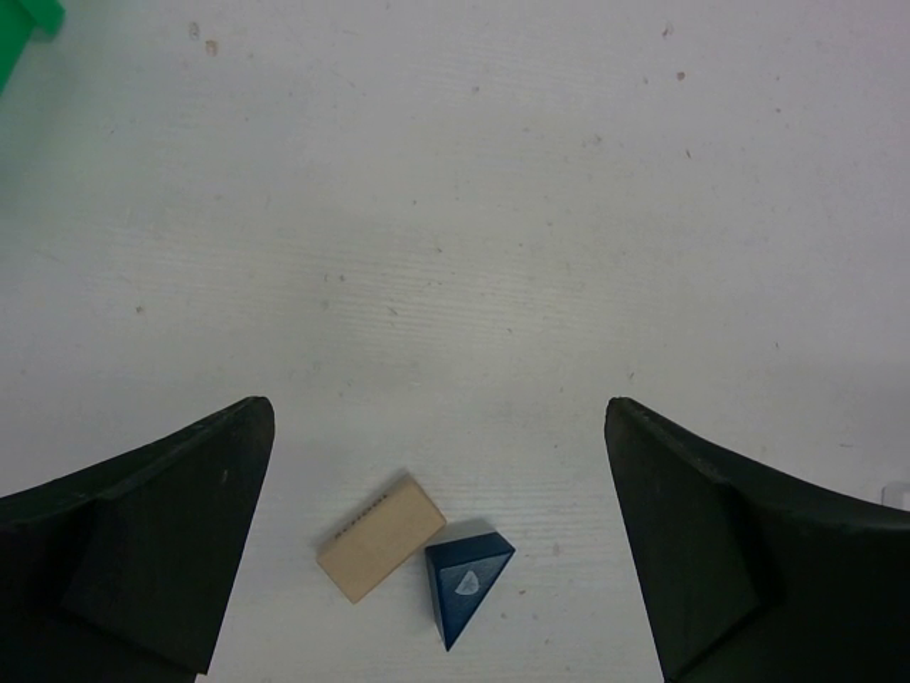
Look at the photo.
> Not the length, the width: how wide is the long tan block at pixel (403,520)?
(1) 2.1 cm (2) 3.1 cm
2
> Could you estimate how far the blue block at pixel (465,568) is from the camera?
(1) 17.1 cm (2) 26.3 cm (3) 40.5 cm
2
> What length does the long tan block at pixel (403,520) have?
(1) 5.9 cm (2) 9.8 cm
1
